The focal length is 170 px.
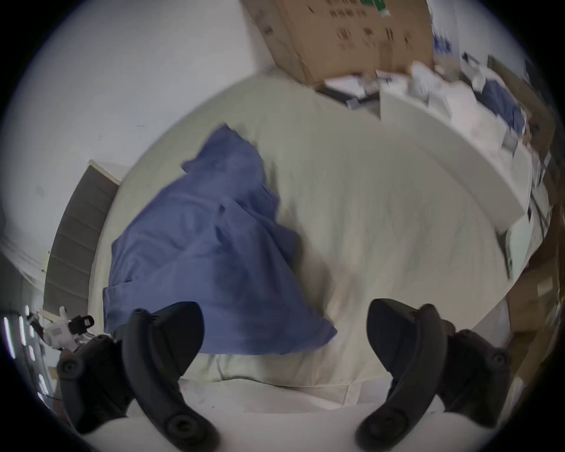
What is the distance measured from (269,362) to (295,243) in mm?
148

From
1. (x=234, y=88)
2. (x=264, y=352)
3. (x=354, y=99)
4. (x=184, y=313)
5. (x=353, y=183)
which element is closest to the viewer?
(x=184, y=313)

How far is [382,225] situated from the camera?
0.168 m

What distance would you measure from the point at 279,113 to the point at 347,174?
24.7cm

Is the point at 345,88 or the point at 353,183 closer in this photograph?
the point at 353,183

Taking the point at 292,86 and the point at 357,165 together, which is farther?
the point at 292,86

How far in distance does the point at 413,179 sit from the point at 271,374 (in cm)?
30.3

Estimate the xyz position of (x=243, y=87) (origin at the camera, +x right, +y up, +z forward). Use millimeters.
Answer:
(-174, 621, 570)

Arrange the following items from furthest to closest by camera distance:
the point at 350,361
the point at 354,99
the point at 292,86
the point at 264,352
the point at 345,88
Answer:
the point at 292,86 > the point at 345,88 > the point at 354,99 > the point at 264,352 > the point at 350,361

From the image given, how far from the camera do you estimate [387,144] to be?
8.17 inches

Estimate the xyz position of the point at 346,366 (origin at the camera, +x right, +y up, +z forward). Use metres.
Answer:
(0.066, -0.144, 0.123)

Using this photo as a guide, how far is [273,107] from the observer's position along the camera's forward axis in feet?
1.178

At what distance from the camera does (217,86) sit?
0.705m

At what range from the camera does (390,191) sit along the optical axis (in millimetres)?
180

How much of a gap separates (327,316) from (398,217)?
13.6 cm

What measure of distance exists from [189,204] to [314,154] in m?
0.236

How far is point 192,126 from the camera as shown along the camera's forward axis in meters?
0.545

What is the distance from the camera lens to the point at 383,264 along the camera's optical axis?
0.500 ft

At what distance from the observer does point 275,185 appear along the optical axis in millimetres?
241

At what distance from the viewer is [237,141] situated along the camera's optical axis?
301 mm

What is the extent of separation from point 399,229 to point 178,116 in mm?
1227

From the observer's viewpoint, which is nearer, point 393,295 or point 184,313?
point 184,313

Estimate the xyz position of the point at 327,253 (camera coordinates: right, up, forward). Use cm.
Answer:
(5.0, -3.0, 18.0)
